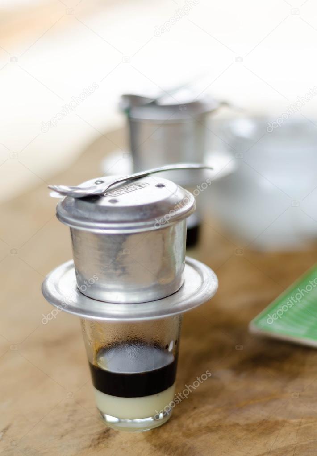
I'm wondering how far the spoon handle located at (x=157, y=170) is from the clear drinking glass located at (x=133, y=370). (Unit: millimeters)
114 mm.
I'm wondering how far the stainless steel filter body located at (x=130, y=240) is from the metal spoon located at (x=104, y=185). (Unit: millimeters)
38 mm.
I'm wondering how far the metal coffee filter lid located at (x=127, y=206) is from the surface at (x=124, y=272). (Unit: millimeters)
36 mm.
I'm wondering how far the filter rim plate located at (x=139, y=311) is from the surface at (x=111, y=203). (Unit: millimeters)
59 mm.
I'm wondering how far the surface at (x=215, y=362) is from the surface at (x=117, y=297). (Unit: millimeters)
131 mm.
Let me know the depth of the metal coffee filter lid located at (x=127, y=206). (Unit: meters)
0.431 m.
